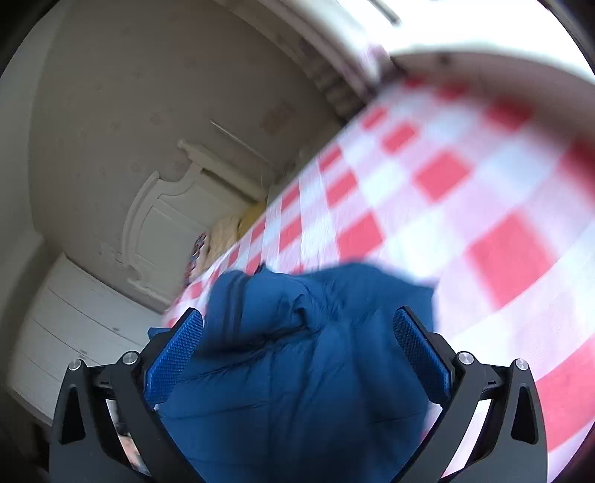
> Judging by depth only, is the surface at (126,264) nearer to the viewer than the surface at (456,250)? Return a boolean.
false
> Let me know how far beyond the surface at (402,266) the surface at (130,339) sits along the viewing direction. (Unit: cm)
149 cm
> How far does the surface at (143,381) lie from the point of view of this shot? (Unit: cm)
5 cm
